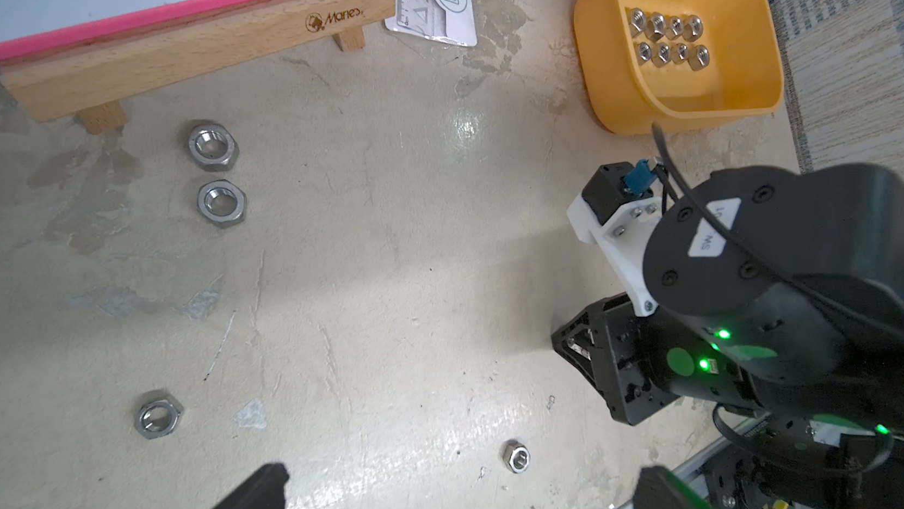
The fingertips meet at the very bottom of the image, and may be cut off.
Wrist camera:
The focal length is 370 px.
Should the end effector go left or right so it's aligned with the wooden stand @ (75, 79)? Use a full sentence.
The wooden stand @ (75, 79) lies to the gripper's left.

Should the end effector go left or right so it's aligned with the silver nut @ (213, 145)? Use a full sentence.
The silver nut @ (213, 145) lies to the gripper's left.

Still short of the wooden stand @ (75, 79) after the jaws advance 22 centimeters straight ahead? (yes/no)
no

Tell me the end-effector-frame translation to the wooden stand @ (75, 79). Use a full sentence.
In the end effector's own frame, reaching the wooden stand @ (75, 79) takes a move of 17.0 centimeters to the left, 8.8 centimeters up and 11.4 centimeters forward.

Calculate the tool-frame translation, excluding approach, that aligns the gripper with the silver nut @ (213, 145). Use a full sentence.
The alignment correction needed for the silver nut @ (213, 145) in the gripper frame is 15.6 centimeters to the left and 5.3 centimeters up.

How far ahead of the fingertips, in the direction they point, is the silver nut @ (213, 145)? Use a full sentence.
In the gripper's forward direction, the gap from the tips to the silver nut @ (213, 145) measures 17.3 centimeters.

